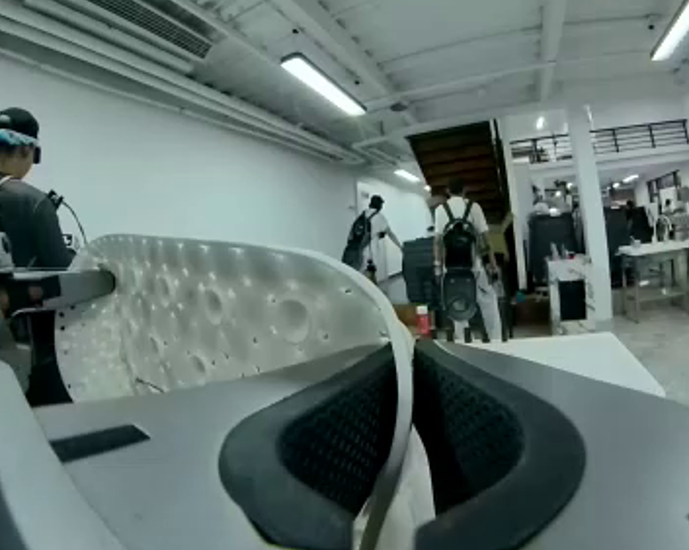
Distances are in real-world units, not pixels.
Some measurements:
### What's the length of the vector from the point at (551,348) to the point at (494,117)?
About 2864 millimetres apart.

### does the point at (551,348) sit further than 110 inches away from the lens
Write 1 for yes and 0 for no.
0

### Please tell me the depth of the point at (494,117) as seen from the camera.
That's 2854 millimetres.

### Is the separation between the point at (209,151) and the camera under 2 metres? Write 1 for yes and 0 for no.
0

